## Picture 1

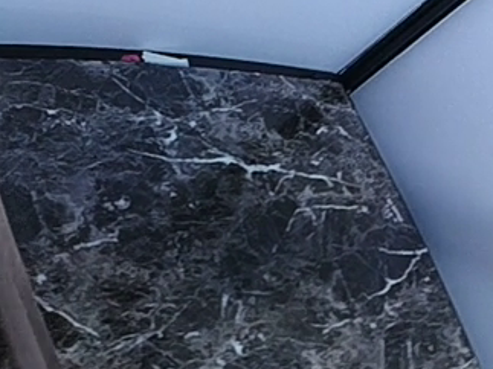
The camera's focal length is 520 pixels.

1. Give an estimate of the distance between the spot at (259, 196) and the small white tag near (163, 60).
193 millimetres
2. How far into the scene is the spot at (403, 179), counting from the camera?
834 millimetres
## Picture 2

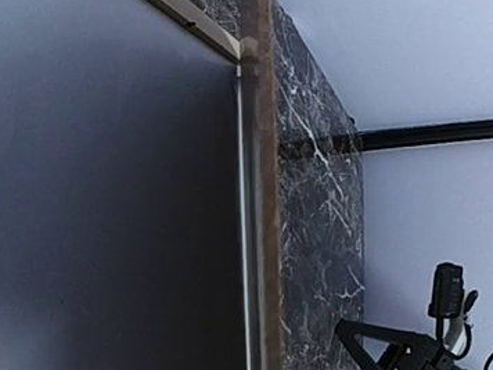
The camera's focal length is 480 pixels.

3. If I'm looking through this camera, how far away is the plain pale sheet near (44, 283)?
208 millimetres
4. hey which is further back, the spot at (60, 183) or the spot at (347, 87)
the spot at (347, 87)
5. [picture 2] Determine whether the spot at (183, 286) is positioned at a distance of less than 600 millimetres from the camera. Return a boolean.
true
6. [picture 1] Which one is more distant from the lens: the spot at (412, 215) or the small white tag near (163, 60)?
the spot at (412, 215)
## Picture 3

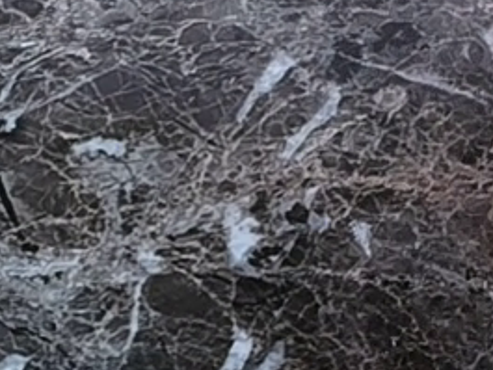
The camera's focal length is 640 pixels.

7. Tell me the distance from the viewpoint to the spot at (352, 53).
169 millimetres
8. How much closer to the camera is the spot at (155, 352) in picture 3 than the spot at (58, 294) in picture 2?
55 millimetres
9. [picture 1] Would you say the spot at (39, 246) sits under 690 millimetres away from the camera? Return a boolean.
true
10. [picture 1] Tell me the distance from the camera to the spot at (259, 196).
573 millimetres
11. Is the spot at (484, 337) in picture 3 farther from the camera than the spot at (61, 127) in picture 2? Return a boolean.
false
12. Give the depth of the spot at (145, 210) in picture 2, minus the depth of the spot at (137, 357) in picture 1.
-106 millimetres
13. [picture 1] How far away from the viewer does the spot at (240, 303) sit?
481 millimetres
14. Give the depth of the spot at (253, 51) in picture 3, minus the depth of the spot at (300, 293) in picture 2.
-356 millimetres
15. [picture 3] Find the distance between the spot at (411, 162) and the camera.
161 millimetres
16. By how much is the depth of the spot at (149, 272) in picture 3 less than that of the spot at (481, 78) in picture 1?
568 millimetres
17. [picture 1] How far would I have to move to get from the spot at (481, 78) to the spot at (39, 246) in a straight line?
656 millimetres
